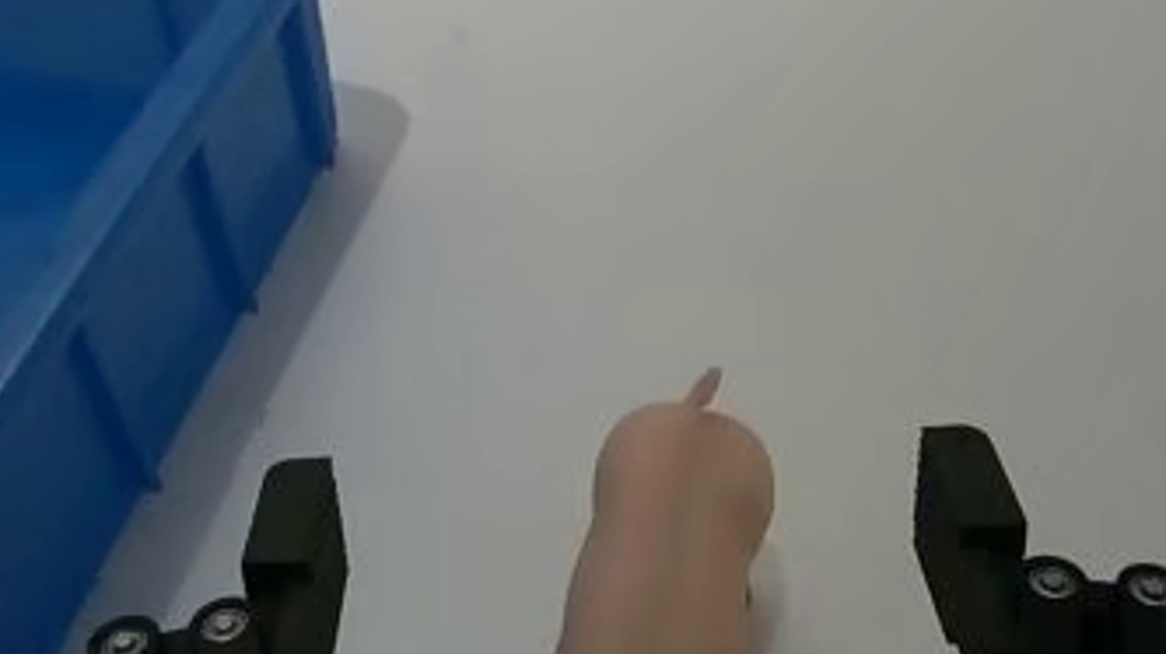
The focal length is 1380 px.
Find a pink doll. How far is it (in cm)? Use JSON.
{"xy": [667, 627], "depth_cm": 20.2}
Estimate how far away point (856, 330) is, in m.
0.300
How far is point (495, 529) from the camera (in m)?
0.266
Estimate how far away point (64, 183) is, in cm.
32.9
